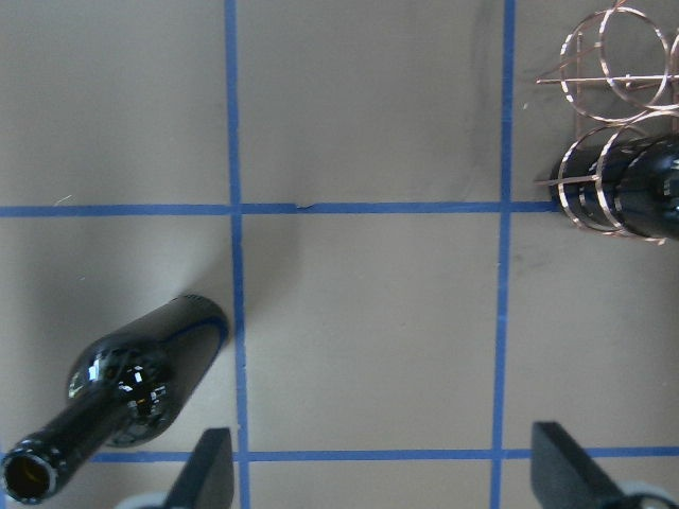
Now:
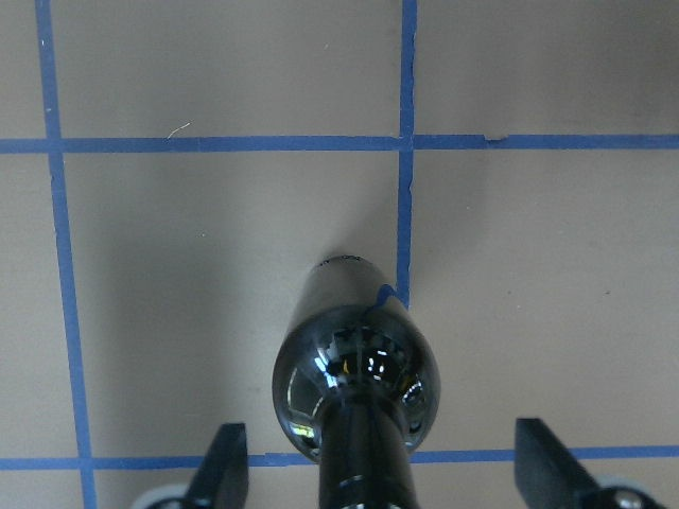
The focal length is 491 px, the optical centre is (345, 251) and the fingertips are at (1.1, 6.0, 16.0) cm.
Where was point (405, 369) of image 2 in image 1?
[152, 379]
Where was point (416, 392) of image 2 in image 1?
[159, 393]
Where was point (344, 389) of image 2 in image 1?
[97, 384]
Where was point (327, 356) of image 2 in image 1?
[100, 364]
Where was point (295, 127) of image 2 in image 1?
[152, 198]
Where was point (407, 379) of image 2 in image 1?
[153, 384]
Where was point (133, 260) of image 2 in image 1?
[34, 296]
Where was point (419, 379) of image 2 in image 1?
[165, 385]
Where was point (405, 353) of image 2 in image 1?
[155, 370]
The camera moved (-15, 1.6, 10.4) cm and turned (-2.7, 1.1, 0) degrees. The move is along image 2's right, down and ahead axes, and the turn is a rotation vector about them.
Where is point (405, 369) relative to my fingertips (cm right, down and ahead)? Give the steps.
Match in image 1: (152, 379)
Lens distortion: small
Corrected for the turn = (152, 379) rotated by (2.7, -1.1, 0) degrees = (143, 355)
Parallax in x = 143 - 405 = -262 px
Pixels from centre = 143 - 345 = -202 px
Depth = (focal length · move right - pixels from centre · move ahead) / parallax = (491 · (-15) - (-202) · 10.4) / (-262) = (-7365 - (-2100.8)) / (-262) = -5264.2 / (-262) = 20.1 cm
Right of the camera = (x - centre x) · depth / focal length = (405 - 345) · 20.1 / 491 = 2.5 cm
Down from the camera = (y - centre y) · depth / focal length = (369 - 251) · 20.1 / 491 = 4.8 cm
From the fingertips = (right, down, depth) - fingertips = (2.5, 4.8, 20.1) - (1.1, 6.0, 16.0) = (1.4, -1.2, 4.1) cm
Would closing now pinch that exact spot? no
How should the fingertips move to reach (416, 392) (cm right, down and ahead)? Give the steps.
Match in image 1: (159, 393)
Lens distortion: small
Corrected for the turn = (159, 393) rotated by (2.7, -1.1, 0) degrees = (151, 369)
Parallax in x = 151 - 416 = -265 px
Pixels from centre = 151 - 345 = -194 px
Depth = (focal length · move right - pixels from centre · move ahead) / parallax = (491 · (-15) - (-194) · 10.4) / (-265) = (-7365 - (-2017.6)) / (-265) = -5347.4 / (-265) = 20.2 cm
Right of the camera = (x - centre x) · depth / focal length = (416 - 345) · 20.2 / 491 = 2.9 cm
Down from the camera = (y - centre y) · depth / focal length = (392 - 251) · 20.2 / 491 = 5.8 cm
From the fingertips = (right, down, depth) - fingertips = (2.9, 5.8, 20.2) - (1.1, 6.0, 16.0) = (1.8, -0.2, 4.2) cm
Would closing now pinch that exact spot? no
